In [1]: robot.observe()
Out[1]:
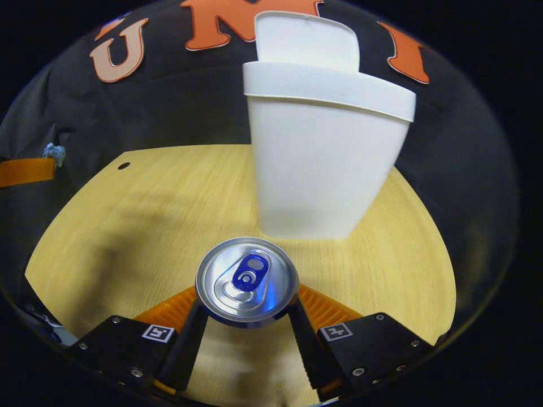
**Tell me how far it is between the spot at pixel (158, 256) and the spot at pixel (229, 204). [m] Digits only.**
0.142

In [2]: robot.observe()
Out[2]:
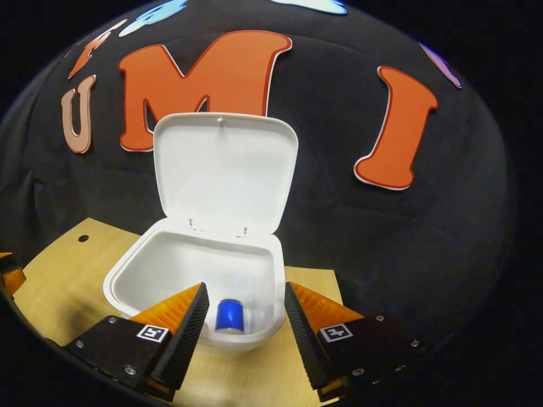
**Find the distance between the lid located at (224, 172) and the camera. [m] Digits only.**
0.214

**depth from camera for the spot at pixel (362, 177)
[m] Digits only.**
0.334

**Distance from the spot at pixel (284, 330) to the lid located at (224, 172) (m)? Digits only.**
0.472

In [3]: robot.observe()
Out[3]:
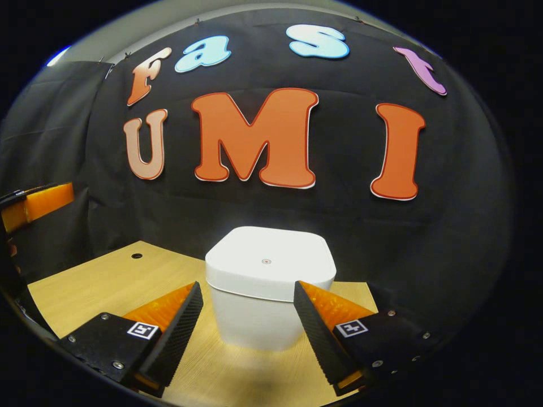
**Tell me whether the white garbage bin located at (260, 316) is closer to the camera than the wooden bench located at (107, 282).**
yep

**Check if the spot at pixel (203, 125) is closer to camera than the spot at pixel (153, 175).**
yep

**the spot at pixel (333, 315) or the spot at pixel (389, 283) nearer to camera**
spot at pixel (333, 315)

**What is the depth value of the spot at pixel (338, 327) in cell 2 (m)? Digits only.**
0.063

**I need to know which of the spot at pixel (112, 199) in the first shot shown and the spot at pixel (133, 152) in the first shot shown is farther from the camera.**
spot at pixel (133, 152) in the first shot shown

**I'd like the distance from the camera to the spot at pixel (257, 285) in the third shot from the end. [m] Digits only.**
0.084

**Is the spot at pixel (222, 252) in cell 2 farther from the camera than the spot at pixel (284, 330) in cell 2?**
nope

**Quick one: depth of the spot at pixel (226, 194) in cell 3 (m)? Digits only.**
0.526

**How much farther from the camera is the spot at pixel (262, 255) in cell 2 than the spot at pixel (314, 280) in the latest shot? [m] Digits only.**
0.067

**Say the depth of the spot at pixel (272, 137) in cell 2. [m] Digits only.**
0.185

